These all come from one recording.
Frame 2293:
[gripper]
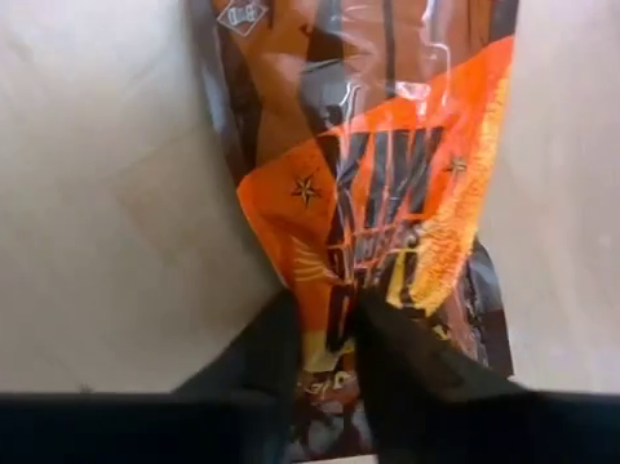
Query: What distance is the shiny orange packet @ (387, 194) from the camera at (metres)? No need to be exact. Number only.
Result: 0.09
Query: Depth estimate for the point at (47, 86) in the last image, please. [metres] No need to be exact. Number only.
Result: 0.08
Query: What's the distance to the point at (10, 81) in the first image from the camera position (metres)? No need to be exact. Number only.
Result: 0.08
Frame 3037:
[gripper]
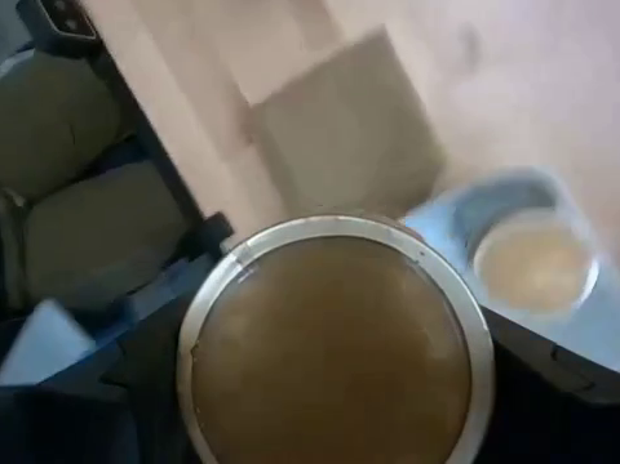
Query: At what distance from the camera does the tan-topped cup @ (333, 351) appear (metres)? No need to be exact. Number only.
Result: 0.08
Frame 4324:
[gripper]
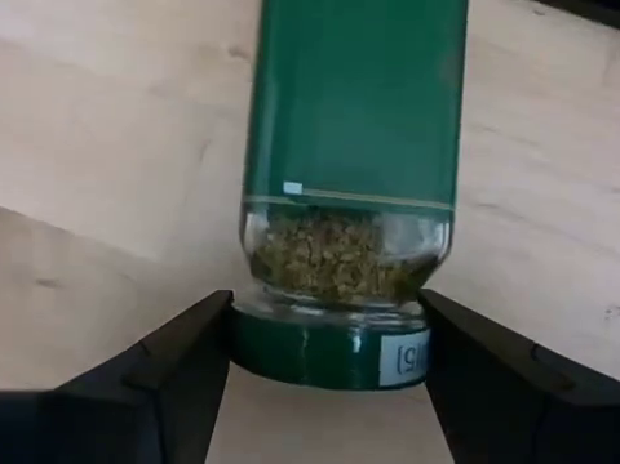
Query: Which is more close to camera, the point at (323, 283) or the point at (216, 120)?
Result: point at (323, 283)
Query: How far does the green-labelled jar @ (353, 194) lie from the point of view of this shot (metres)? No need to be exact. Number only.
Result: 0.09
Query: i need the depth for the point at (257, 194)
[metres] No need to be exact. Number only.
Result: 0.09
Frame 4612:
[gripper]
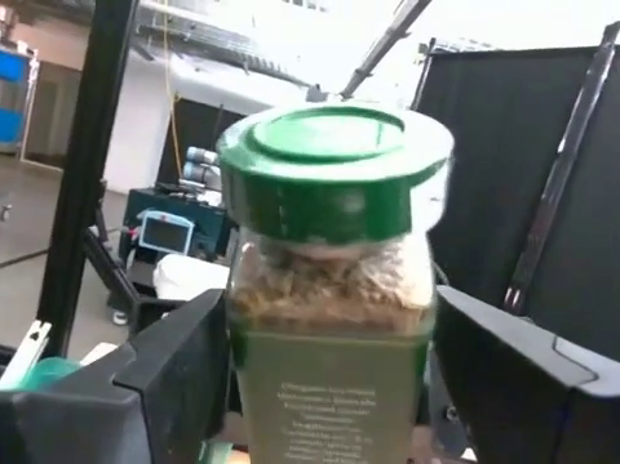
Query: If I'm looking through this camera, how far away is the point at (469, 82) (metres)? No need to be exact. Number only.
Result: 1.35
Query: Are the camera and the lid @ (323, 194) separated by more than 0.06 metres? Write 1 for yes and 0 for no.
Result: 1
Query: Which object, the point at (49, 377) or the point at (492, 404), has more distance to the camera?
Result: point at (49, 377)
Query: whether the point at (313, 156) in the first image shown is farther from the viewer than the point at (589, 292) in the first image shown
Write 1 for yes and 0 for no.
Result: 0
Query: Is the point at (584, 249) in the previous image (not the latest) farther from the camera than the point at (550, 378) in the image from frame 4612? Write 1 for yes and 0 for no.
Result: 1
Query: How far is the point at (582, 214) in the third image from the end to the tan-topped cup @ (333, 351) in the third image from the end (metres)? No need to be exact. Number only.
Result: 0.31
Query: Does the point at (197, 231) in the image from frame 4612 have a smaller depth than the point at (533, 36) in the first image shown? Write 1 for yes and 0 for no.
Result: 0
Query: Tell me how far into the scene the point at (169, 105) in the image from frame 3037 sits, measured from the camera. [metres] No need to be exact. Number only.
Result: 0.37
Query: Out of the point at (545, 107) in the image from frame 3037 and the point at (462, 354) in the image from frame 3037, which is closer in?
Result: point at (462, 354) in the image from frame 3037
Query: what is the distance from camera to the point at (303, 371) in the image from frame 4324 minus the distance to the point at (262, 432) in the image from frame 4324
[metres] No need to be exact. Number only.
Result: -0.04
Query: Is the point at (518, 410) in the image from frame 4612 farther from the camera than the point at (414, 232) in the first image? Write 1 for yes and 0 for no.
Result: 0
